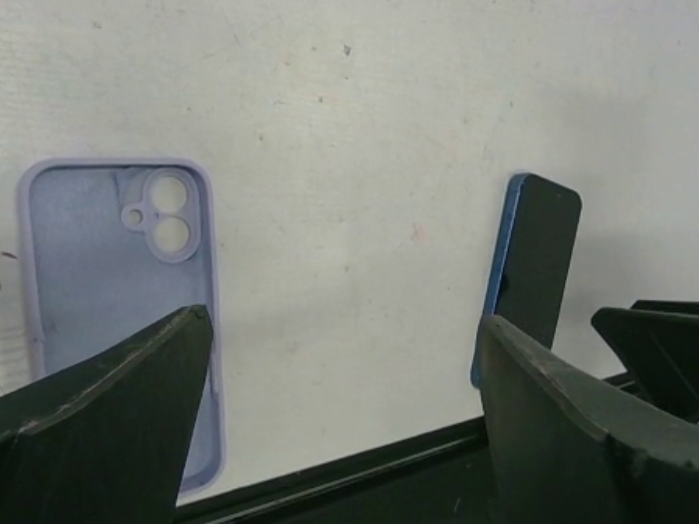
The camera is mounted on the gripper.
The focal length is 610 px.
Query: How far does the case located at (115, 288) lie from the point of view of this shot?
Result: 10.2 in
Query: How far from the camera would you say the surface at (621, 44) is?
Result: 18.1 in
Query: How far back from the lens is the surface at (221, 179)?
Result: 11.1 in
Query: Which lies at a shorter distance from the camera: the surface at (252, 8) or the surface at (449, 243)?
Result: the surface at (252, 8)
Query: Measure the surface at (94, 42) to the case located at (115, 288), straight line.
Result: 3.9 in
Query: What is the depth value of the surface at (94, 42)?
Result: 9.6 in
